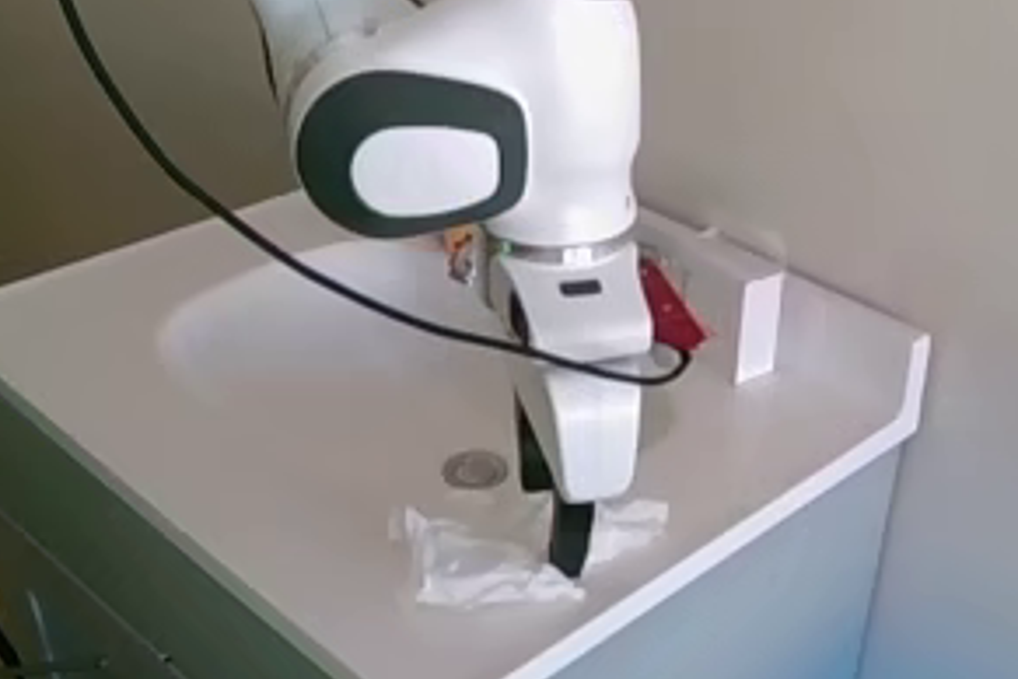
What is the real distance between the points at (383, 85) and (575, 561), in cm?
30.5
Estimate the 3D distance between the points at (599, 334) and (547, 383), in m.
0.037
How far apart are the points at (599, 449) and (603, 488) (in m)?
0.024
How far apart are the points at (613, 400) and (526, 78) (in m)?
0.163
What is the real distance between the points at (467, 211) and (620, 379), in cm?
11.5
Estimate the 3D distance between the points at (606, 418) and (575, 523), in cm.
10.5
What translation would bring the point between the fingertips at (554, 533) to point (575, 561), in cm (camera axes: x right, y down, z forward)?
1.4, 1.5, -4.7
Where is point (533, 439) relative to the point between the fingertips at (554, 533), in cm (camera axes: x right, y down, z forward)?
-1.3, -5.9, 0.4
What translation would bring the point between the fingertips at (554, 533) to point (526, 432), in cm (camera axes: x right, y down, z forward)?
-1.8, -6.4, 0.0
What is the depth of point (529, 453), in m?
0.869
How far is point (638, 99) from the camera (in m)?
0.686
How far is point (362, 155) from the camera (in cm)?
63.7
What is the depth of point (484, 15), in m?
0.642
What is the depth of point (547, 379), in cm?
69.4
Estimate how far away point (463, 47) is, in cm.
64.2
